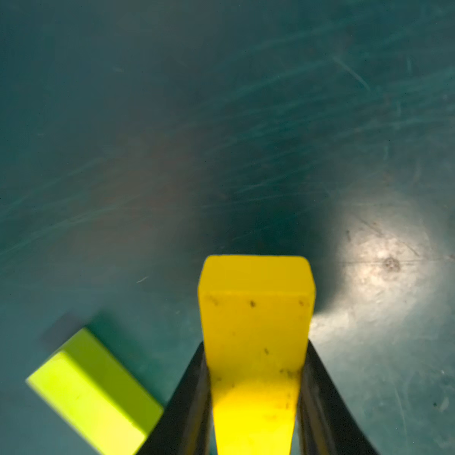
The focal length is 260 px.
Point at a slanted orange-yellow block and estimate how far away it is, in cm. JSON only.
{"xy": [255, 291], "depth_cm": 6.5}
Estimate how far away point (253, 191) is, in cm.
9.1
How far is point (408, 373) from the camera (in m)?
0.102
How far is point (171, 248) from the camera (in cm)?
10.2
